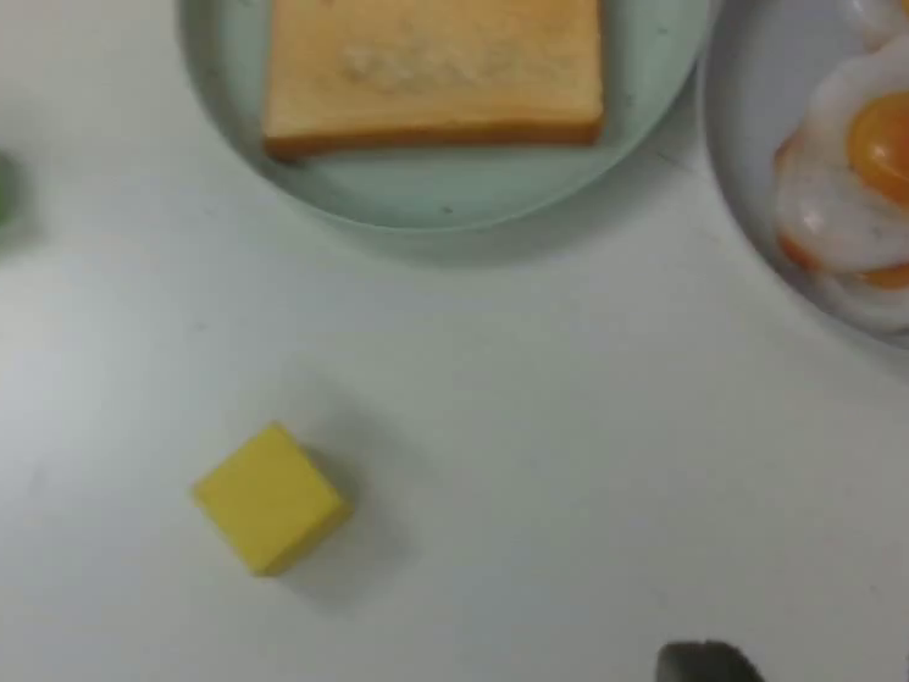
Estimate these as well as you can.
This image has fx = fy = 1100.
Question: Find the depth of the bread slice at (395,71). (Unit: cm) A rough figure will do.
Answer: 39cm.

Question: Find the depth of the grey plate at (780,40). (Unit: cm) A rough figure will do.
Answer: 39cm.

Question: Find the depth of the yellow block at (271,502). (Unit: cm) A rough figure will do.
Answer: 35cm.

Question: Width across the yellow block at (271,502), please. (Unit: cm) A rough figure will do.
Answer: 4cm.

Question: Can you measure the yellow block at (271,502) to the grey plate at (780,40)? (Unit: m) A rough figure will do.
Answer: 0.24m.

